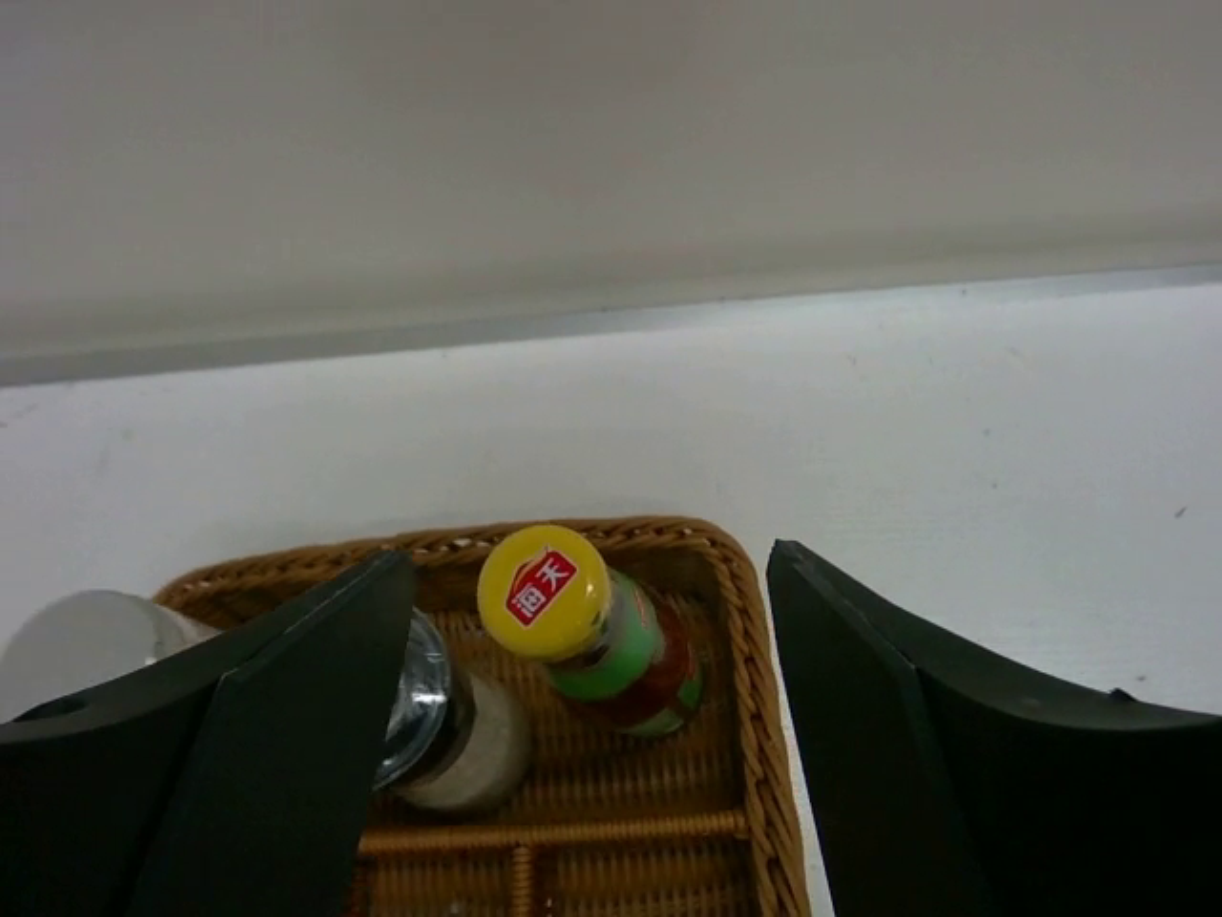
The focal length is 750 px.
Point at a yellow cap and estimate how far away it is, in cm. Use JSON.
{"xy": [545, 581], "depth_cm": 18.7}
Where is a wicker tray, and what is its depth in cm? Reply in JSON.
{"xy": [621, 826], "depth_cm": 28.3}
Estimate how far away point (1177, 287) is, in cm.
43.4
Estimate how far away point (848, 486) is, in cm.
40.1
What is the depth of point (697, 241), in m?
0.435
